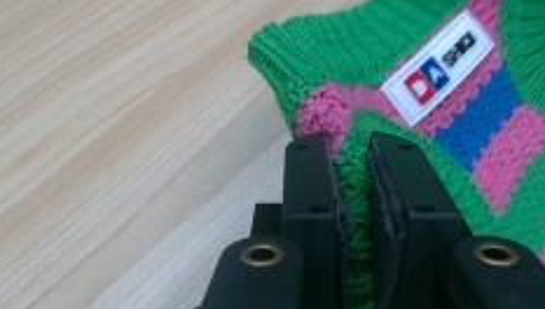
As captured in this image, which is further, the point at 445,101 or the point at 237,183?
the point at 237,183

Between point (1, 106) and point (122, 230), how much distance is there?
0.248ft

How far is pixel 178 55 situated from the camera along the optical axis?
20.5cm

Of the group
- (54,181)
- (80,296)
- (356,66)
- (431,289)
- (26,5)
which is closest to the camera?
(431,289)

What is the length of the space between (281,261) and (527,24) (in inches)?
4.92

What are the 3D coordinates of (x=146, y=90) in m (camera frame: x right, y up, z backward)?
(-0.047, 0.024, -0.196)

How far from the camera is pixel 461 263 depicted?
0.068 meters

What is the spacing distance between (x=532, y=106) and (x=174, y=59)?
0.430 feet

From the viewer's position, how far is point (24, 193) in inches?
6.88

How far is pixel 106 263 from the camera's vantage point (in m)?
0.158

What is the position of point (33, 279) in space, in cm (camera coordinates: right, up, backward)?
(-7.1, -3.8, -15.7)

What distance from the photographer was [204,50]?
0.674 ft

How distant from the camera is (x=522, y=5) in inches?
5.94

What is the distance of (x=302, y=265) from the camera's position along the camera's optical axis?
71 millimetres

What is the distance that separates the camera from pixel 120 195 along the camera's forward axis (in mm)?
171

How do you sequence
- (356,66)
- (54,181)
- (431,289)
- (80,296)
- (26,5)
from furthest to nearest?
(26,5) > (54,181) > (80,296) > (356,66) > (431,289)

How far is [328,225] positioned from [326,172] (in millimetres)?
14

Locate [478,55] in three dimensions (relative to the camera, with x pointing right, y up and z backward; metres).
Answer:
(0.062, 0.030, -0.149)

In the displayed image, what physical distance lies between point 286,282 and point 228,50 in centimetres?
15.0

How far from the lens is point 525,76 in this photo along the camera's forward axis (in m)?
0.156

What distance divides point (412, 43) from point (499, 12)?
3.3 cm

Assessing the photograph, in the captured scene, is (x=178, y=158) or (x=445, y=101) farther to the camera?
(x=178, y=158)
